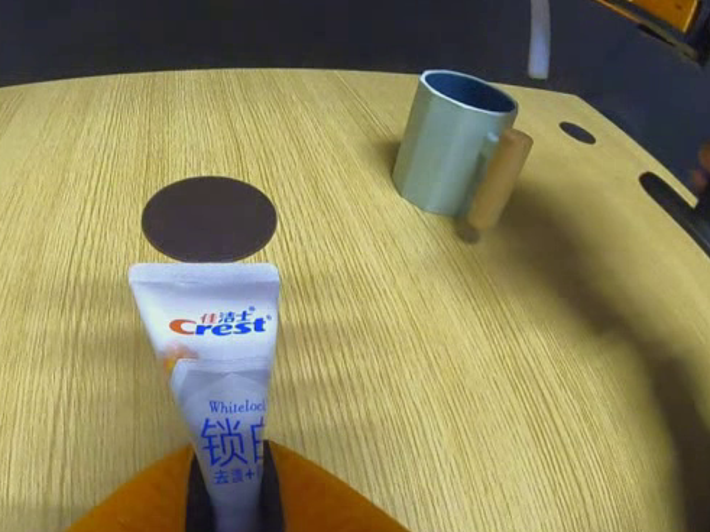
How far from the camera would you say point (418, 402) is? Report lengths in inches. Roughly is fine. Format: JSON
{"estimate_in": 8}
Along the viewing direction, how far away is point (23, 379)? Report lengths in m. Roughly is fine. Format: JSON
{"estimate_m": 0.17}
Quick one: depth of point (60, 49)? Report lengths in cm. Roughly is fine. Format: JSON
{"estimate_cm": 36}
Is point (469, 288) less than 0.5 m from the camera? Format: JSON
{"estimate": true}
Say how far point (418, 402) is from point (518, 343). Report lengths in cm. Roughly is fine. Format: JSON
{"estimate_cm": 8}
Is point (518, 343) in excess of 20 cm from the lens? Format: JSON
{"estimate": true}
